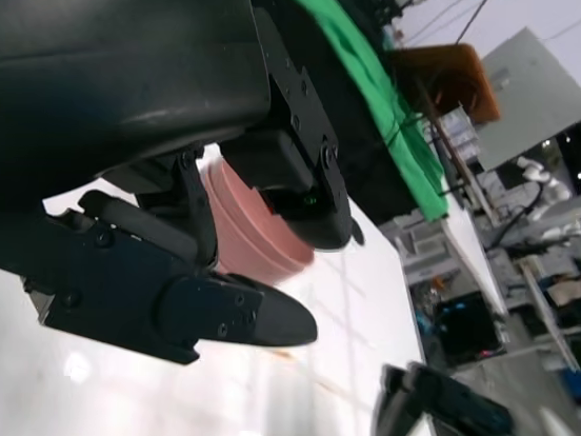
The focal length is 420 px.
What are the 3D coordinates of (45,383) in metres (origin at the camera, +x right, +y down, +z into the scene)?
(-0.137, 0.093, 0.226)

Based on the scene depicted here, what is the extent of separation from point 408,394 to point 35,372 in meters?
0.239

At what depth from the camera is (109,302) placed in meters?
0.086

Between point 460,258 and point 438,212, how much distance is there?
32.2cm

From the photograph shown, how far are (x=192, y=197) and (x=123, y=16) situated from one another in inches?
2.90

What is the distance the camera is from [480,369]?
9.496 ft

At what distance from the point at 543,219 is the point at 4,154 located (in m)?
3.184

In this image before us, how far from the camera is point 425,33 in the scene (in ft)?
5.301

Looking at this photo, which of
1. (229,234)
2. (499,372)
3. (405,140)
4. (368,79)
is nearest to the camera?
(229,234)

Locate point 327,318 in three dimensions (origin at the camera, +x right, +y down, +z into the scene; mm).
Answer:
(47, 127, 527)

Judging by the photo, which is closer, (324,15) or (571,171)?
(324,15)

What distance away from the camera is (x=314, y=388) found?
1.433 feet

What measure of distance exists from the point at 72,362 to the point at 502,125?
1.612 m

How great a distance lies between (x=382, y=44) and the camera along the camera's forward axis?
46.86 inches

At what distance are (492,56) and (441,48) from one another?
2.351ft

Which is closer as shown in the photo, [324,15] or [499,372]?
[324,15]

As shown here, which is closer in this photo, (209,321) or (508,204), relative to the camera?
(209,321)

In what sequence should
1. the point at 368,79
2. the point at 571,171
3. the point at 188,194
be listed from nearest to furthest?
the point at 188,194 < the point at 368,79 < the point at 571,171

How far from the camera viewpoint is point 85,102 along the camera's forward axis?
60mm

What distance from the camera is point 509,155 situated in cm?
148.3

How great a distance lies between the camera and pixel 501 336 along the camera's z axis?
259.5cm

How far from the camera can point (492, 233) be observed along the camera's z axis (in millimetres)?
3137

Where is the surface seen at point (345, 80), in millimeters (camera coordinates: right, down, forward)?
(111, -276, 845)
